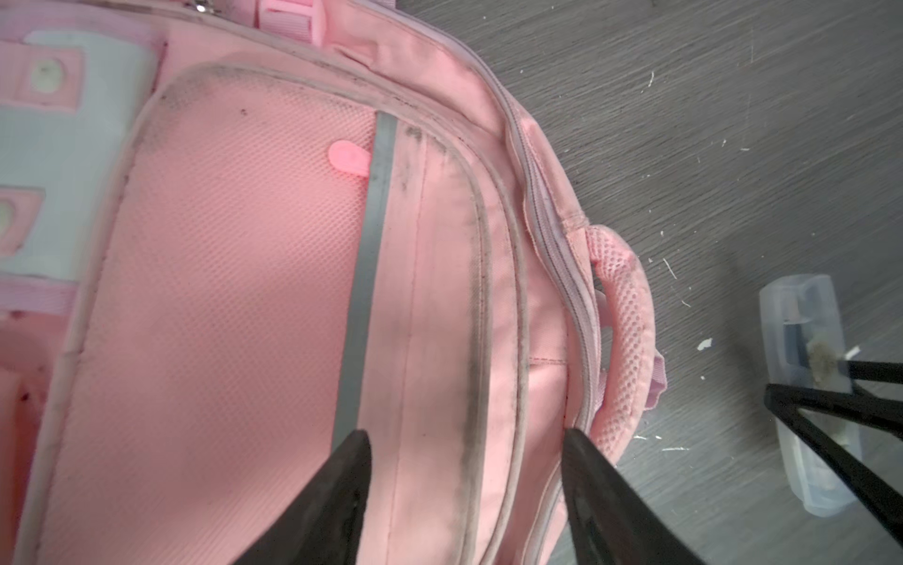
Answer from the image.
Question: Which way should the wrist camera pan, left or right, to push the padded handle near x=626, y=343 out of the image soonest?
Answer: left

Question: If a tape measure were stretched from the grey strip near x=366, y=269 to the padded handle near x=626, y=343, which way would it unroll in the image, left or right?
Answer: right

